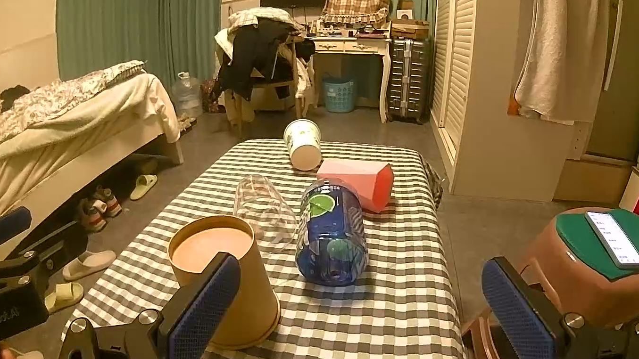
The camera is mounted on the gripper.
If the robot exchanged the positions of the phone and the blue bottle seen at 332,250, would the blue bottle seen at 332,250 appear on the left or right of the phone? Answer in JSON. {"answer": "right"}
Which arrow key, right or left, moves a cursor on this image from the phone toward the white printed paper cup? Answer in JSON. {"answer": "left"}
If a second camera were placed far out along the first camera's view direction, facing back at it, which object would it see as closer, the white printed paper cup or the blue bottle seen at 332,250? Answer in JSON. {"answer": "the white printed paper cup"}
